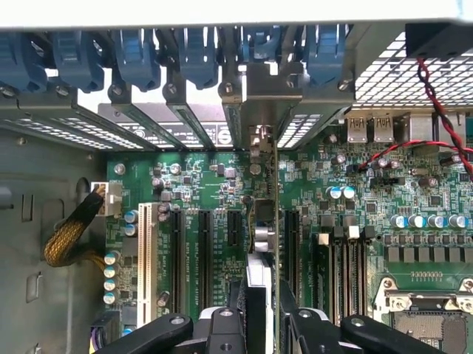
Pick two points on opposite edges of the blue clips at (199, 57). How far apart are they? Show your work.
Actual size: about 1.1 cm
Opposite edges: (180, 59), (214, 57)
Size in the image = sqrt((214 - 180)^2 + (59 - 57)^2) = 34 px
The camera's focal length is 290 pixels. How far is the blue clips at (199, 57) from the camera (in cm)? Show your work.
Depth = focal length * actual size / size in the image = 290 * 1.1 / 34 = 9.4 cm
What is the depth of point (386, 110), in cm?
18.3
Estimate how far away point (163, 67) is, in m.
0.103
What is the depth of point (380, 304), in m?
0.202
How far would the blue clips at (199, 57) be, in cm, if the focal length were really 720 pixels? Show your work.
Depth = focal length * actual size / size in the image = 720 * 1.1 / 34 = 23.3 cm
